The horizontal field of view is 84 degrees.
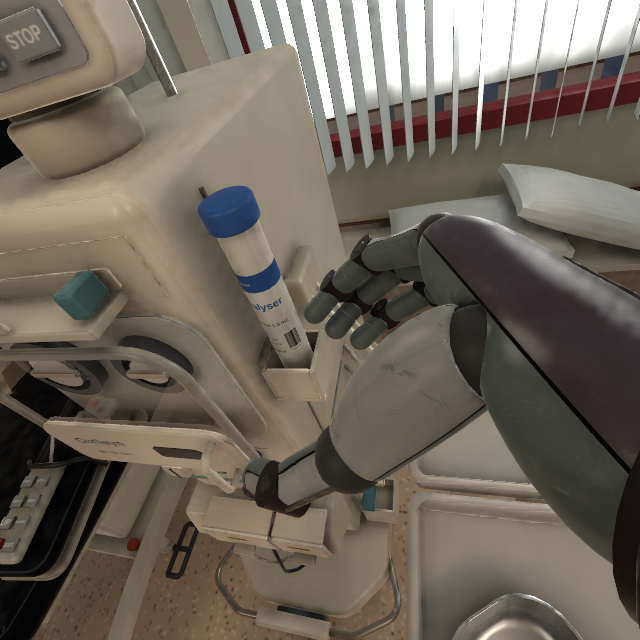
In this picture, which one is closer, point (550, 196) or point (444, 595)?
point (444, 595)

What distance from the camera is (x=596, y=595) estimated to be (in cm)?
32.1

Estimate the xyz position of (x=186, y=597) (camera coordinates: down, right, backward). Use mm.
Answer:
(915, -440, -1161)

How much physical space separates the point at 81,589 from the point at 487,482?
5.126 ft

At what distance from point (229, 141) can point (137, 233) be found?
18.3 cm

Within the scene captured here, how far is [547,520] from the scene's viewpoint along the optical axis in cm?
36.5

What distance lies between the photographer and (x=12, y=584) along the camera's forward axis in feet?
2.43

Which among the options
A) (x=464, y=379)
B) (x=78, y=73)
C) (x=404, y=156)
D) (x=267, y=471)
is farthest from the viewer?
(x=404, y=156)

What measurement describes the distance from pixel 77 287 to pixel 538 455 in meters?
0.33

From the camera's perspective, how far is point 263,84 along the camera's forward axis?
49.4cm

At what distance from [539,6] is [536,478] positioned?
5.169 ft

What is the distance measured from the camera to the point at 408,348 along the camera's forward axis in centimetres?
8.5

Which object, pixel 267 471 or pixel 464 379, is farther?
pixel 267 471

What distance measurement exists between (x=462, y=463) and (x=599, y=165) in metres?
1.51

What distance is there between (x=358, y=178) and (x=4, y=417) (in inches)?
61.49

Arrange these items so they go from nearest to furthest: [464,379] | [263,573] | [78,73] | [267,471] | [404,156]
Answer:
1. [464,379]
2. [267,471]
3. [78,73]
4. [263,573]
5. [404,156]

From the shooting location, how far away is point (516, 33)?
1.15 metres

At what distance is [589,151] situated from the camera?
52.45 inches

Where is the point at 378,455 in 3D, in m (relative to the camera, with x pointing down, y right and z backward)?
(0.036, 0.016, -0.094)

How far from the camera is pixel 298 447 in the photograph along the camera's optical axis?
0.57 m

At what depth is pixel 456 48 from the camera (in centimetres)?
107.7

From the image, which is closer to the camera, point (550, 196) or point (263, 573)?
point (263, 573)

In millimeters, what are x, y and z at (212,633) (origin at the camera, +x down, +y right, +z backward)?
(959, -329, -1078)
